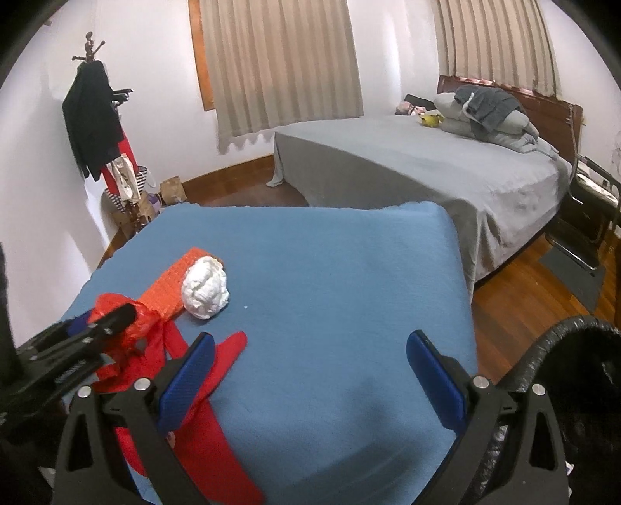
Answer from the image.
Q: The point at <496, 319> and the point at <258, 444>: which is further from the camera?
A: the point at <496, 319>
Q: Give the depth of the point at <293, 310> relative to the camera. Measure in cm.
A: ~21.7 centimeters
Q: Please report the distance between the lens and the point at <398, 353>. Measure in cm.
A: ~16.9 centimeters
Q: Camera-to-point at <264, 423> range, in cm?
A: ~13.8 centimeters
